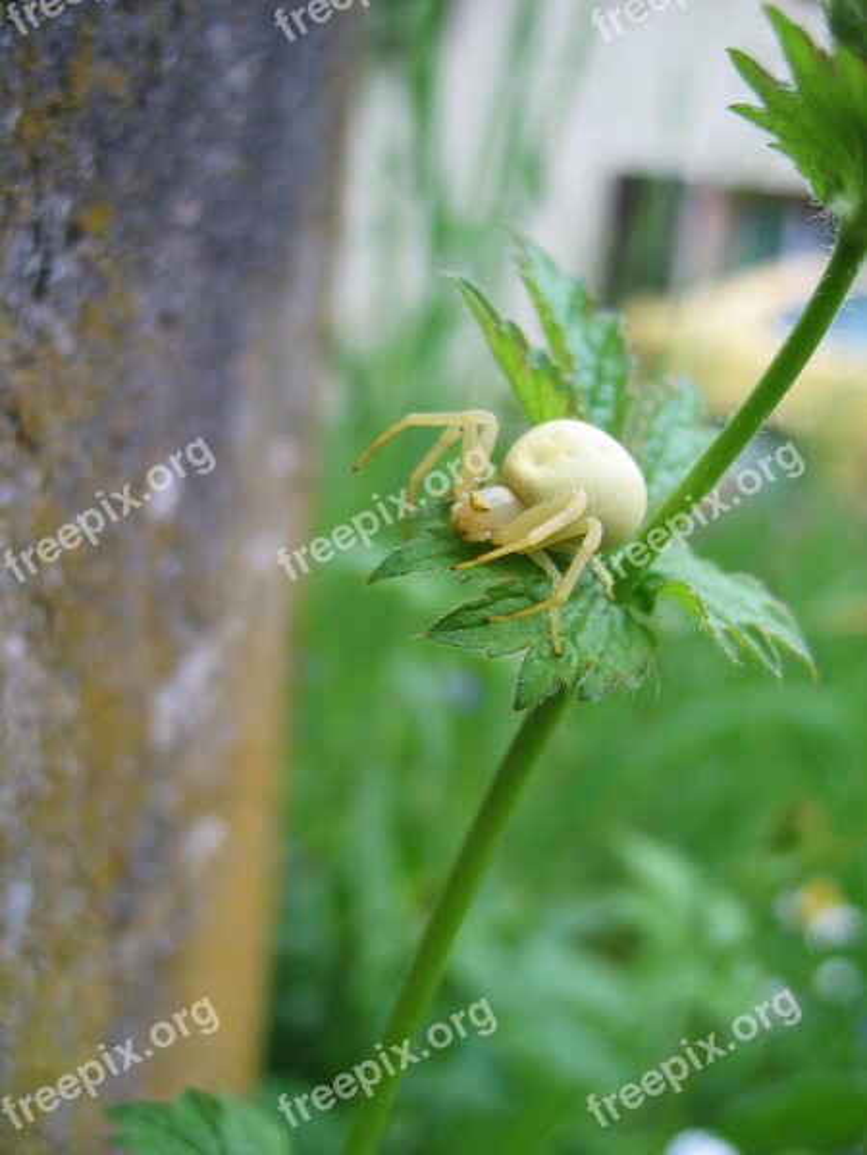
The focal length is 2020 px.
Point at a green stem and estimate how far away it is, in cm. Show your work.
Location: (455, 913)
Edges: (351, 1152), (559, 693)
Span in pixels = √((559 − 351)² + (1152 − 693)²) = 504 px
True span ≈ 3.2 cm
Distance from the camera = focal length × true span / span in pixels = 2020 × 3.2 / 504 = 12.8 cm
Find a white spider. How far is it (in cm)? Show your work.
Location: (536, 495)
Edges: (386, 430), (632, 534)
Span in pixels = √((632 − 386)² + (534 − 430)²) = 267 px
True span ≈ 1.7 cm
Distance from the camera = focal length × true span / span in pixels = 2020 × 1.7 / 267 = 12.9 cm
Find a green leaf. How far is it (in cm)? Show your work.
Location: (519, 588)
Edges: (395, 551), (644, 678)
Span in pixels = √((644 − 395)² + (678 − 551)²) = 280 px
True span ≈ 1.8 cm
Distance from the camera = focal length × true span / span in pixels = 2020 × 1.8 / 280 = 13.0 cm
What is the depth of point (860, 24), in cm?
11.4
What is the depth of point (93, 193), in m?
0.14
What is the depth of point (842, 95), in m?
0.12
